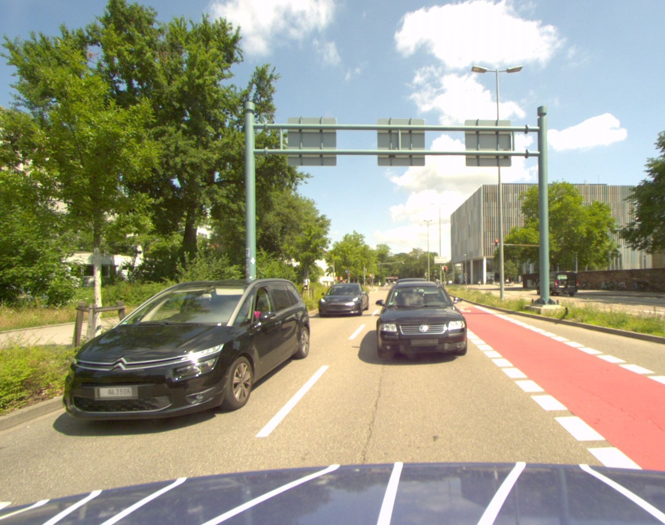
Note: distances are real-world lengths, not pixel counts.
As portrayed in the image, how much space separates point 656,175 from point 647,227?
14.9 ft

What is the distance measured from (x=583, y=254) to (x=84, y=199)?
199 ft

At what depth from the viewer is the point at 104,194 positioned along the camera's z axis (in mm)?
7168

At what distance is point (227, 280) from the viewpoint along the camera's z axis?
81.0 ft

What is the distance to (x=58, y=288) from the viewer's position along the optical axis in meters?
15.5

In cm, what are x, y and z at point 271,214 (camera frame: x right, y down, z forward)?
(-548, -464, 3745)

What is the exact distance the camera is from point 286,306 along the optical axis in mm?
6979

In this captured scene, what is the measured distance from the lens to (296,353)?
22.9 feet

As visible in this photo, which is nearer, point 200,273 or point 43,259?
point 43,259

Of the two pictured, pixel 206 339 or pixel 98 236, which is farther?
pixel 98 236

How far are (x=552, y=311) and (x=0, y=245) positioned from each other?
19.0 m

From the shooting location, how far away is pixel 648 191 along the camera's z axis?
80.3ft

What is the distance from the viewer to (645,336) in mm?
6880

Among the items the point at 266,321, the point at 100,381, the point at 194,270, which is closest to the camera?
the point at 100,381

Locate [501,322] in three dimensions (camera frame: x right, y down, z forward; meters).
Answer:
(5.93, 2.07, 11.66)

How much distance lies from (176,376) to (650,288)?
40.4m

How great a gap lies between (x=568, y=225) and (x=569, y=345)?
4572cm

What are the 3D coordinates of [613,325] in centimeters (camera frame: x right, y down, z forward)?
(706, 157, 789)

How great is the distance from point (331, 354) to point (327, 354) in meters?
0.11

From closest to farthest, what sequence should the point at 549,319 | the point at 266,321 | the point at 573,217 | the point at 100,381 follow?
the point at 100,381
the point at 266,321
the point at 549,319
the point at 573,217

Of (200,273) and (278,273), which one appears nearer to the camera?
(200,273)

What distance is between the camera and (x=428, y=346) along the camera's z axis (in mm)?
5989

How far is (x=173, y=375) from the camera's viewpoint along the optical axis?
4.08 m
